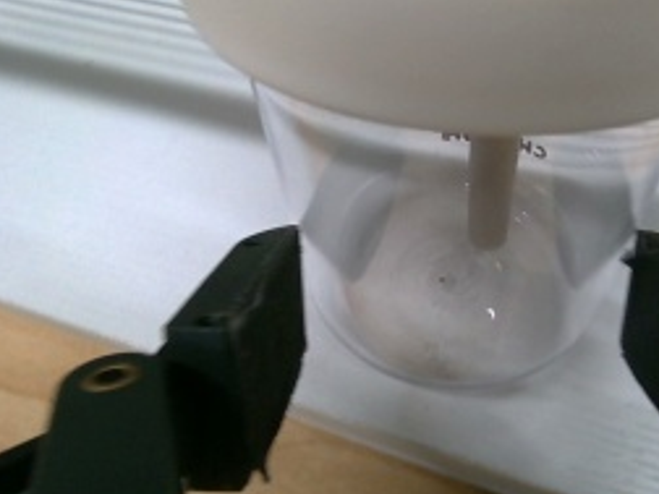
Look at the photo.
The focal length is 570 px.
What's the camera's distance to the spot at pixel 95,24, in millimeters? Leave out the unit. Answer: 248
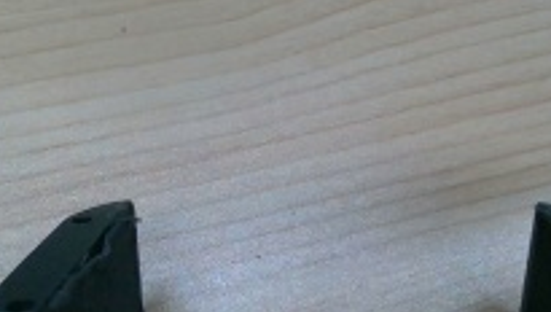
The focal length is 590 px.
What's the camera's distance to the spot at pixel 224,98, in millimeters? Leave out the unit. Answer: 133
